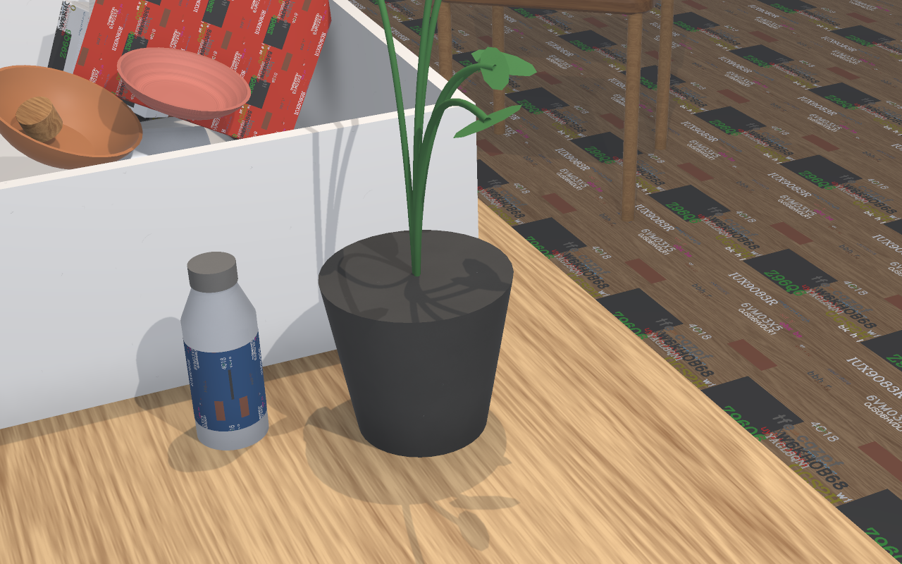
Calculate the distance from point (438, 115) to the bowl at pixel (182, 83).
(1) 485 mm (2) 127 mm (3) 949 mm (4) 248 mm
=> 1
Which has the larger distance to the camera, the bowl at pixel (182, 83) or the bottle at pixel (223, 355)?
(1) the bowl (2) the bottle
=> 1
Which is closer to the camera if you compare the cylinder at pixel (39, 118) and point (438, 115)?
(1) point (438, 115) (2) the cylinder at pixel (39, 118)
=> 1
